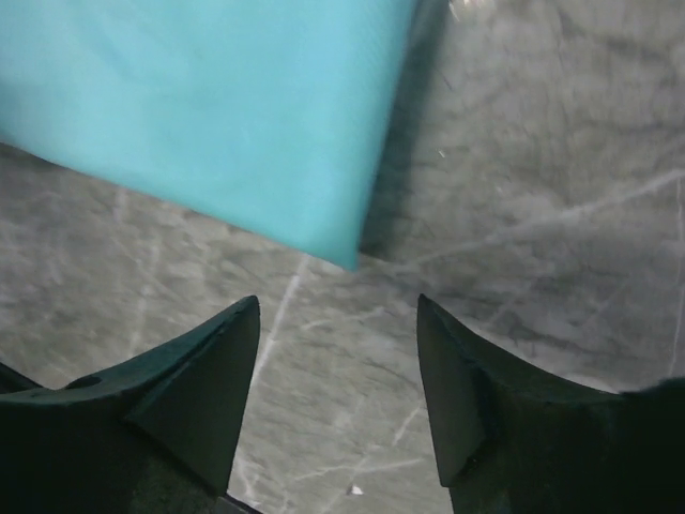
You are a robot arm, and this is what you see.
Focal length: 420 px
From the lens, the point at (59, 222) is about 25 cm away.
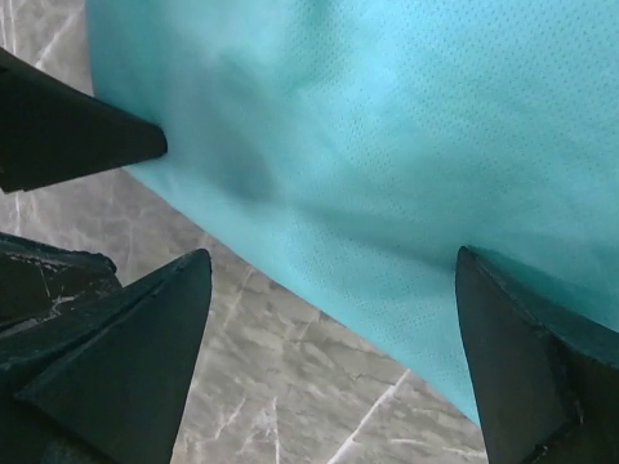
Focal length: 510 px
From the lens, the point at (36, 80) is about 21 cm away.
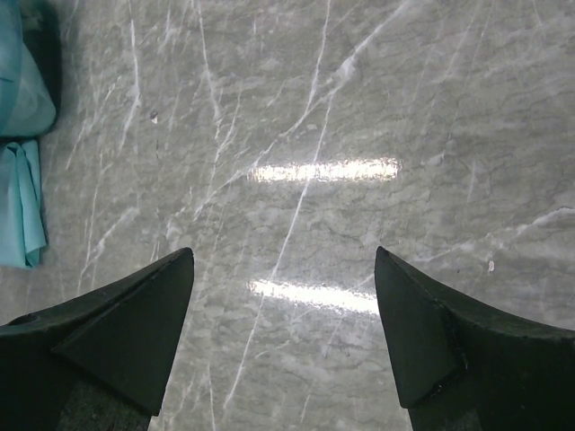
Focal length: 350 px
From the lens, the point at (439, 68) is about 25 cm away.
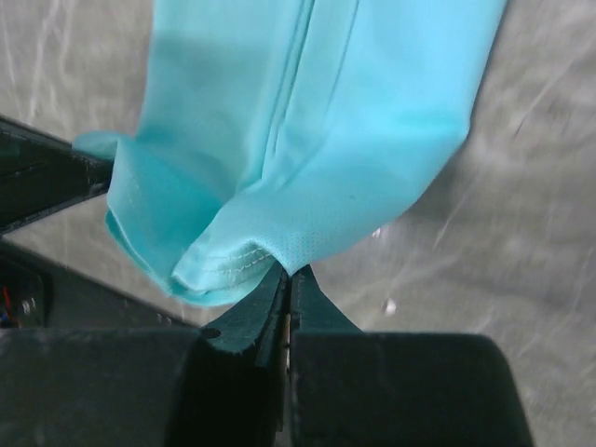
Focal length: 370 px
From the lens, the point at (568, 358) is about 19 cm away.
